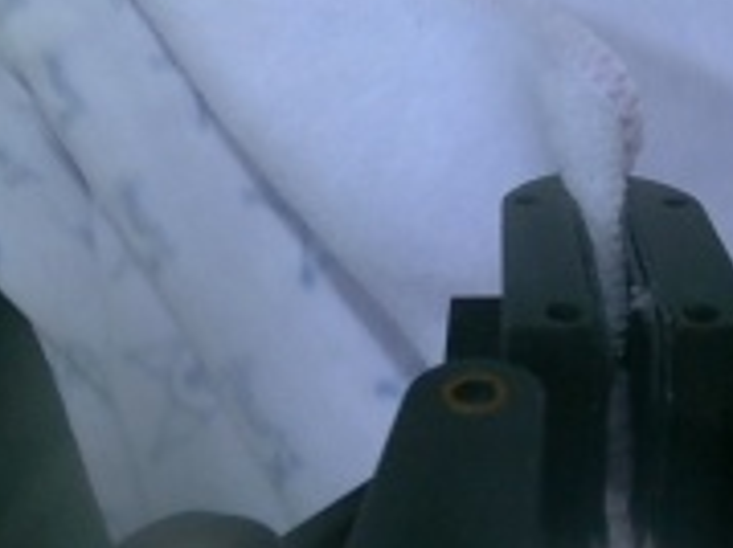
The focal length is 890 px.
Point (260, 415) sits 171 mm from the camera.
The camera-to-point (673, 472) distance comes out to 78 mm.
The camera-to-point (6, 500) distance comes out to 237 mm.
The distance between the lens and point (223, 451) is 186 mm.
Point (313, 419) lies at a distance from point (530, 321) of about 92 mm.
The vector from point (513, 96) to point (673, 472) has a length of 80 mm.
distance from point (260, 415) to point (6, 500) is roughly 98 mm
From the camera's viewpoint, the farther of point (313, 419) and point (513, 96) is point (313, 419).
